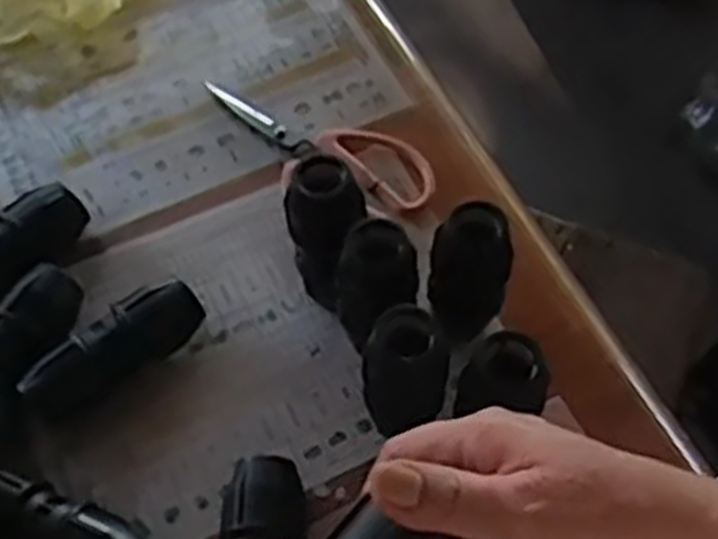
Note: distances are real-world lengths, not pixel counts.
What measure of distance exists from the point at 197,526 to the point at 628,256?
2.436 feet

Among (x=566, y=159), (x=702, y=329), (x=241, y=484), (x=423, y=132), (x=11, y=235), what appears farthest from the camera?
(x=566, y=159)

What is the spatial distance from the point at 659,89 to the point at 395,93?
132.4 cm

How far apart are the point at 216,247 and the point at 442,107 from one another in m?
0.201

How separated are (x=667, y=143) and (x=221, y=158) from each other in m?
1.415

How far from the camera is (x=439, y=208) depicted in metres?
0.667

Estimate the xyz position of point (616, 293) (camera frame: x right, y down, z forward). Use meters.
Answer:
(0.317, 0.029, 1.177)

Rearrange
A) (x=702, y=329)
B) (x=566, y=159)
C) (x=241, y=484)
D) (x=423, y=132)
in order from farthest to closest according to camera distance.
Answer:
(x=566, y=159) → (x=702, y=329) → (x=423, y=132) → (x=241, y=484)

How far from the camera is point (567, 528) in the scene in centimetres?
32.0

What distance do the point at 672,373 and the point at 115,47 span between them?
76.8 cm

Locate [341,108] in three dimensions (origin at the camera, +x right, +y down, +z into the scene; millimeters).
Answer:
(-13, -120, 719)

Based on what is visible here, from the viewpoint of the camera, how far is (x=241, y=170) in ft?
2.267

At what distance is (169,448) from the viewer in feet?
1.936

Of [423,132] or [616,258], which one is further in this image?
[616,258]

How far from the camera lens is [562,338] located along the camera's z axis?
2.001 ft

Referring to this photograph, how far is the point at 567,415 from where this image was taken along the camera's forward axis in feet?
1.959

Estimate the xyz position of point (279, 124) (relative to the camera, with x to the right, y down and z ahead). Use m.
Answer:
(-0.058, -0.106, 0.707)

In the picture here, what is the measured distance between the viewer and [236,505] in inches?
20.98

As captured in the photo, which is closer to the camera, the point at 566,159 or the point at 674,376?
the point at 674,376

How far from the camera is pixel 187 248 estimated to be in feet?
2.157

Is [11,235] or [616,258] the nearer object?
[11,235]

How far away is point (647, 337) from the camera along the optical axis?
117.5cm

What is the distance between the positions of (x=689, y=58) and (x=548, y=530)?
171.6 cm
